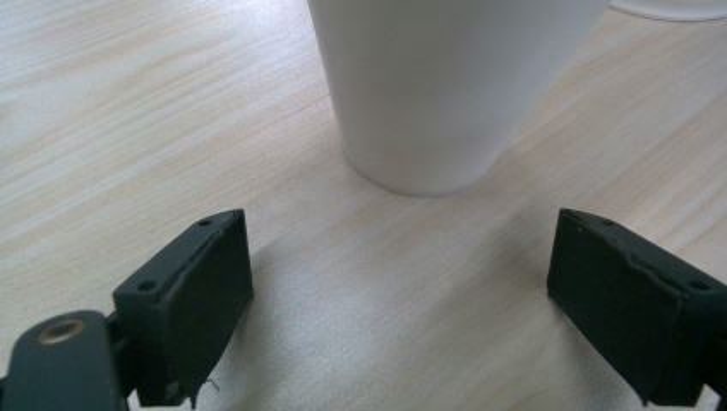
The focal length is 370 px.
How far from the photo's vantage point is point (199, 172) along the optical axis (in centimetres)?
13.3

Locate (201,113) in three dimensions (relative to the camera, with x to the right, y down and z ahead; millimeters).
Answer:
(-64, -36, 146)

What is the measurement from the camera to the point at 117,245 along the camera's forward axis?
0.120 meters

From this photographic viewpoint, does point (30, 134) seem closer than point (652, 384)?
No

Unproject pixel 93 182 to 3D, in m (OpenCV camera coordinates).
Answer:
(-0.096, -0.008, 0.132)

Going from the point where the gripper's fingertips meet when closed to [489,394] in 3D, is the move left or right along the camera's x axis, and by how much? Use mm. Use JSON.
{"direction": "right", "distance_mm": 23}

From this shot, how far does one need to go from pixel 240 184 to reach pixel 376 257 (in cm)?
5.5

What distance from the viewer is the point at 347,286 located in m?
0.113

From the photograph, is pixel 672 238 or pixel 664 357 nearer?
pixel 664 357

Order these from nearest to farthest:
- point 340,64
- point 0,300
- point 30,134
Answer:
point 340,64
point 0,300
point 30,134

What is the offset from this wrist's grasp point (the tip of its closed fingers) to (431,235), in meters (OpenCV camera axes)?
(0.012, 0.002, 0.005)

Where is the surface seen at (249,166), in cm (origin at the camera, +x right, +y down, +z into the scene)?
(-4.1, -1.4, 13.4)

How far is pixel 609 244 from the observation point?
0.240ft

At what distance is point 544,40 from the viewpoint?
6.8 centimetres

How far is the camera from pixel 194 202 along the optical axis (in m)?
0.128

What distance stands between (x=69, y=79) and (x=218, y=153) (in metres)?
0.080

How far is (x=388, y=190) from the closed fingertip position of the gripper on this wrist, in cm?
2.0

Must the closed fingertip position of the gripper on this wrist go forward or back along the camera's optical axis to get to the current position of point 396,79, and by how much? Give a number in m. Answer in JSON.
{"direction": "back", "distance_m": 0.035}

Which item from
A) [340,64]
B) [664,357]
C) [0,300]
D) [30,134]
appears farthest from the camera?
[30,134]

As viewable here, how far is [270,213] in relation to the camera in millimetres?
126

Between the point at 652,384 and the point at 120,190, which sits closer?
the point at 652,384

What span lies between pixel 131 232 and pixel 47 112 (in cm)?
7.1

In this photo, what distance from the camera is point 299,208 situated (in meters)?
0.127

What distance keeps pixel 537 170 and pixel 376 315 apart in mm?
74

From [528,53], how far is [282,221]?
0.087 metres

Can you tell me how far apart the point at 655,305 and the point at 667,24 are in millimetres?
164

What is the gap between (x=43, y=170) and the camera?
13.4cm
